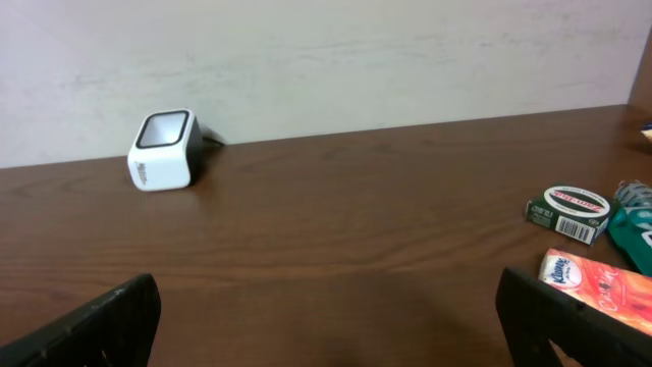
- Depth check: which is nearer the camera, pixel (169, 284) or pixel (582, 51)?
- Pixel (169, 284)
- Depth check: which is nearer the camera, pixel (51, 50) or pixel (196, 331)?
- Pixel (196, 331)
- how far away is pixel (46, 74) from the camera in this shot
- 53.9 cm
- What's the spatial distance between pixel (582, 51) and pixel (51, 50)?
- 87.2 cm
- From where this photo was taken, how far away is pixel (355, 25)?
- 51.9 cm
- Say how far pixel (169, 284) is from pixel (46, 74).
- 46.3 cm
